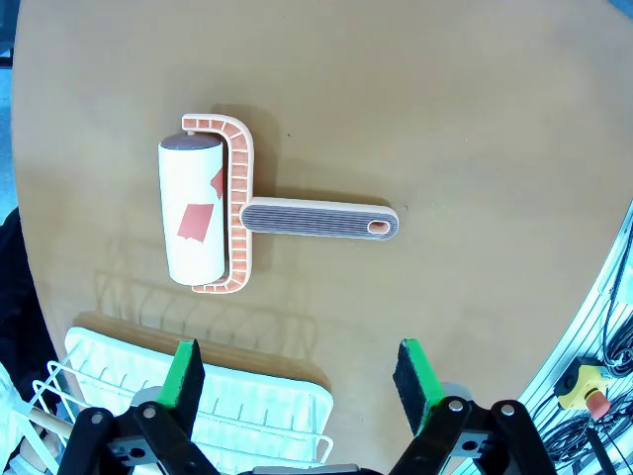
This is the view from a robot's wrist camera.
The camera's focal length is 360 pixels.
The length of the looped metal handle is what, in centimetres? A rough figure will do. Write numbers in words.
not in view

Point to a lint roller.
203,219

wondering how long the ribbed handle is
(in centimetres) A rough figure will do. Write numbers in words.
eleven centimetres

